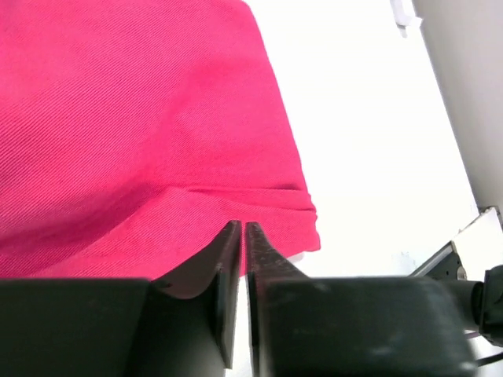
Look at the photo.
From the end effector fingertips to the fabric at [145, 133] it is 0.112 meters.
